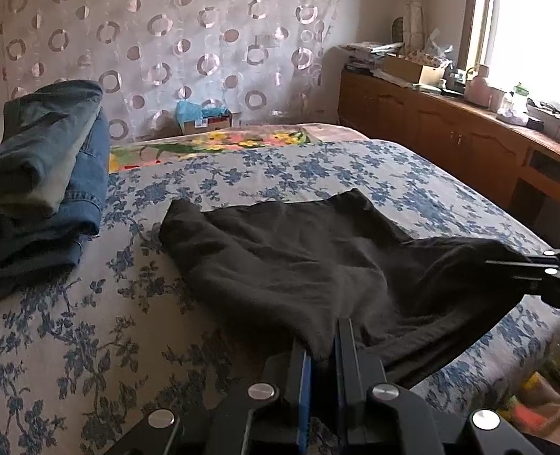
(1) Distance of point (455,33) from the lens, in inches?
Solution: about 61.3 inches
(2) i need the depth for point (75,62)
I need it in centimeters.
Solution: about 145.4 centimeters
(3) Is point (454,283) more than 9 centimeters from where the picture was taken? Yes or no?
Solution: yes
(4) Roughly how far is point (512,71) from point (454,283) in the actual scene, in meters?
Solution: about 1.959 meters
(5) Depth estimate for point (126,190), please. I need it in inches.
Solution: about 16.0 inches
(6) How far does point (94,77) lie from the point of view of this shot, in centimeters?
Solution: about 155.7 centimeters
